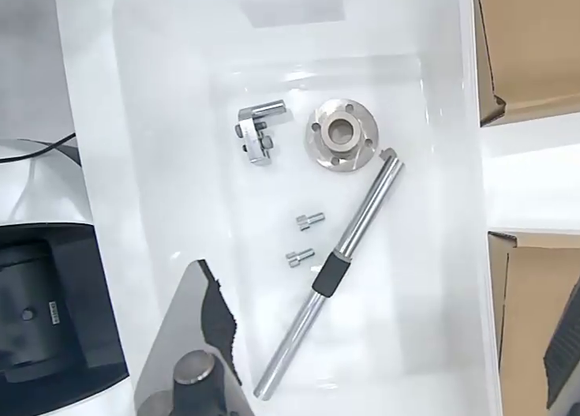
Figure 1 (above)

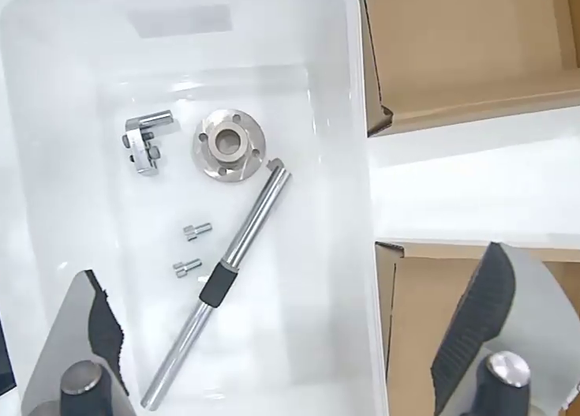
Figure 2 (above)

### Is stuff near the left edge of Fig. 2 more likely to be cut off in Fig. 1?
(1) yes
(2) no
(2)

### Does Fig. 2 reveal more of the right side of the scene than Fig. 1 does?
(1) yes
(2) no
(1)

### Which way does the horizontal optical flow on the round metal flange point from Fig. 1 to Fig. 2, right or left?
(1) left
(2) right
(1)

